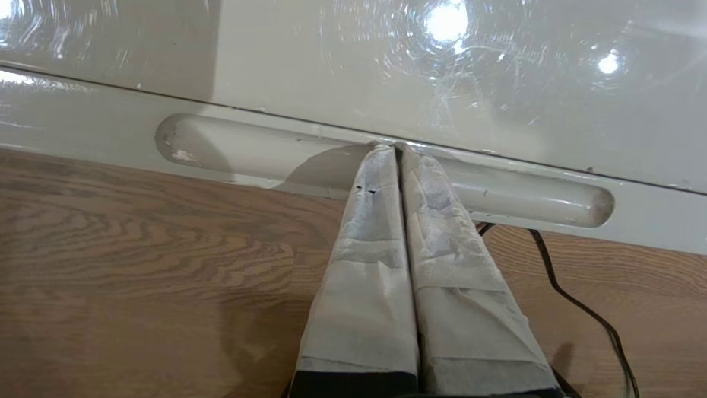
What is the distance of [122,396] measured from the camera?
2.715 feet

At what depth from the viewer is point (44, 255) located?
0.73 m

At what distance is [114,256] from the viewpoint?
743 mm

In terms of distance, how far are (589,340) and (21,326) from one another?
38.56 inches

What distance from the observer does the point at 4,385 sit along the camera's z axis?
791mm

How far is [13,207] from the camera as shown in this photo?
2.297ft

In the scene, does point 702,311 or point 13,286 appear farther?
point 702,311

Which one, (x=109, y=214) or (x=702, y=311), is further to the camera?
(x=702, y=311)

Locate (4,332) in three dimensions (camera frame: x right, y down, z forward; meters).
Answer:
(-0.540, 0.207, 0.762)

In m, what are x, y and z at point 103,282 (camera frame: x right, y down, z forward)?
(-0.382, 0.127, 0.755)

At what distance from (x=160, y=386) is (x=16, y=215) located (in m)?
0.35

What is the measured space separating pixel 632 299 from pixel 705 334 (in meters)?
0.21

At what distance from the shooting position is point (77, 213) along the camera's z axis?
2.347 feet

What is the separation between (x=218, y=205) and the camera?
2.432 feet

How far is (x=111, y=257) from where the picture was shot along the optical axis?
0.74 metres

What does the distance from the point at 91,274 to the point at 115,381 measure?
19.8 centimetres

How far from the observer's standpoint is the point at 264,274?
79.1 centimetres

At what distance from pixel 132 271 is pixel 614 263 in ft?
2.69

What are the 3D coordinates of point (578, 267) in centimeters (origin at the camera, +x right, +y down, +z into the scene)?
(40.1, 12.1, 88.2)

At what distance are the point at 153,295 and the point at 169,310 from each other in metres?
0.04
